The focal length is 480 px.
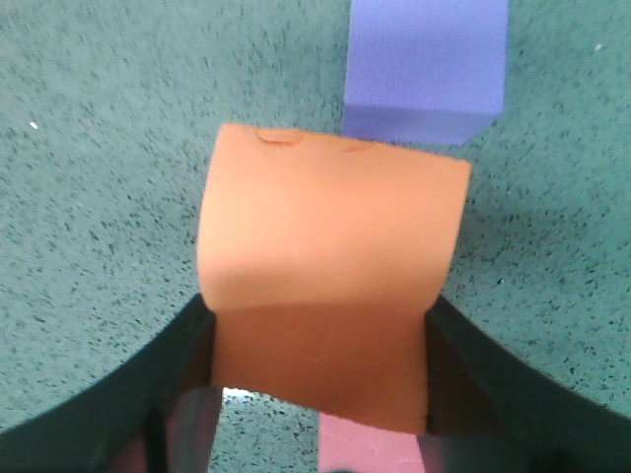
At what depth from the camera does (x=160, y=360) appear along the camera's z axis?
8.5cm

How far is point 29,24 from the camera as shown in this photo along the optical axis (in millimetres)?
259

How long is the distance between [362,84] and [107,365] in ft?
0.606

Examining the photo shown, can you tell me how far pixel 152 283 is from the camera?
0.807 feet

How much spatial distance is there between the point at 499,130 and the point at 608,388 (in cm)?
13.4

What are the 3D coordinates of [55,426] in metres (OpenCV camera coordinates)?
(-0.035, 0.029, 0.066)

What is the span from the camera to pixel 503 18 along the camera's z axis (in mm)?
187

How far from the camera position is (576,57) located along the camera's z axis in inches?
9.60

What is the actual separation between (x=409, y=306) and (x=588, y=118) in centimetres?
19.1

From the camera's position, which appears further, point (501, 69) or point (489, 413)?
point (501, 69)

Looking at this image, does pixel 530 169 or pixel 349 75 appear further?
pixel 530 169

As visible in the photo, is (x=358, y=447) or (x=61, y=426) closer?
(x=61, y=426)

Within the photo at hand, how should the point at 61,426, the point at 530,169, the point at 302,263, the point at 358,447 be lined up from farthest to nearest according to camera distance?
the point at 530,169, the point at 358,447, the point at 302,263, the point at 61,426

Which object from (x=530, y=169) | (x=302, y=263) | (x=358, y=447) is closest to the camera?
(x=302, y=263)

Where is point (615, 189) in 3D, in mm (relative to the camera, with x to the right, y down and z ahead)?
(146, -12, 238)

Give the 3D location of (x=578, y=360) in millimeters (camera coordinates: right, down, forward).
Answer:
(126, 70, 234)

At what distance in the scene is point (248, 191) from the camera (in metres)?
0.105

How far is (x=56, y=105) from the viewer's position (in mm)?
255

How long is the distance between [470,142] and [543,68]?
5.2 cm

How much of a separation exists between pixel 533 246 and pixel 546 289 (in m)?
0.021

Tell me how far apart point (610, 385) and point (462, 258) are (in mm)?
91

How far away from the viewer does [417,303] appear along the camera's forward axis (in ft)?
0.342

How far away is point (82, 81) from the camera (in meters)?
0.255
